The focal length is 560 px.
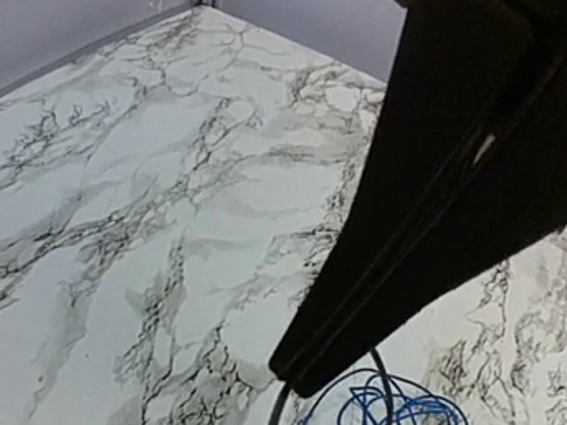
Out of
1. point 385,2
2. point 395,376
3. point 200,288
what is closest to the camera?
point 395,376

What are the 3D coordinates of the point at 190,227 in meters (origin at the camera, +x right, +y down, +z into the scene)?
(-0.072, 0.011, 0.428)

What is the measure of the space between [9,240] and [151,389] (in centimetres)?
16.6

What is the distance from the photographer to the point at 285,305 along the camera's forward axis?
39.0 centimetres

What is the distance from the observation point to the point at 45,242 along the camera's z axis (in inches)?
15.38

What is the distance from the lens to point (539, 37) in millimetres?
79

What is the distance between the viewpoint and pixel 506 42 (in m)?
0.078

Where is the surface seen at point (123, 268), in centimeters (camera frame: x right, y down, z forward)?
(-11.4, 4.0, 38.6)

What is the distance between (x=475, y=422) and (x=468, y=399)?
0.018 metres

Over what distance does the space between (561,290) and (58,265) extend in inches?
16.57

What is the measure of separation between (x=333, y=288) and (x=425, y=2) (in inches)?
2.01

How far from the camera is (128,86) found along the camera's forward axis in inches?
21.91

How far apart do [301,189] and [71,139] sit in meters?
0.213

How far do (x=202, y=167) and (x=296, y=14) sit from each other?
355 mm

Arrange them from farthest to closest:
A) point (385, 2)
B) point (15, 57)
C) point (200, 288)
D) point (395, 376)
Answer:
point (385, 2), point (15, 57), point (200, 288), point (395, 376)

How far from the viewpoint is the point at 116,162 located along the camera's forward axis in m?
0.468

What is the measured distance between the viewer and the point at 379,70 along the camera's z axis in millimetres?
713

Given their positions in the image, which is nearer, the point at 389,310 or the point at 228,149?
the point at 389,310

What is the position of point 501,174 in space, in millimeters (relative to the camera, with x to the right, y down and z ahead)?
(33, -6, 82)

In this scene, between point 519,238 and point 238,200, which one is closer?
point 519,238

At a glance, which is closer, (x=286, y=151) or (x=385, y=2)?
(x=286, y=151)

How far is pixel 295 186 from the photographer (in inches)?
19.17

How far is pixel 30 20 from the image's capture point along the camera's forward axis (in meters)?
0.539
